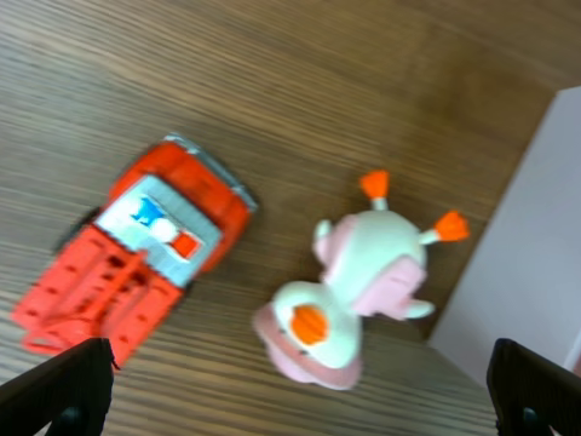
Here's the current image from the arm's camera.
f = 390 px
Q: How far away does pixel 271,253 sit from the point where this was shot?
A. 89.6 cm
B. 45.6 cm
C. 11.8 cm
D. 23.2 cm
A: D
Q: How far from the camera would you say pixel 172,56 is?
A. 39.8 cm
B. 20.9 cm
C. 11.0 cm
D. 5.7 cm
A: B
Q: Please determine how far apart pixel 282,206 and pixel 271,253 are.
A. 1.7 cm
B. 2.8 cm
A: B
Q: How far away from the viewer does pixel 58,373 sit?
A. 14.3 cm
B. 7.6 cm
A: B
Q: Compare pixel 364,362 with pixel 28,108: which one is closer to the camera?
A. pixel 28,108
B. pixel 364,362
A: A
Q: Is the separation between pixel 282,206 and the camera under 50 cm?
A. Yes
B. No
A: A
